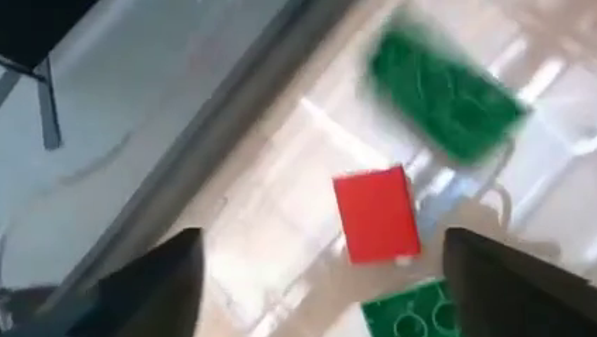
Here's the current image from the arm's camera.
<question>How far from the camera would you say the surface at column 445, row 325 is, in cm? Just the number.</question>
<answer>17.6</answer>
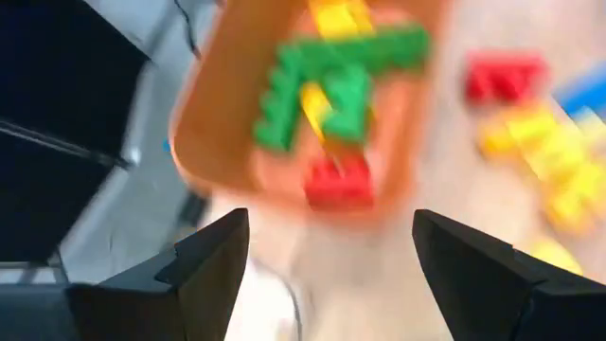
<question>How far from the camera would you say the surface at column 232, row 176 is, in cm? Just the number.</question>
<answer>26.4</answer>
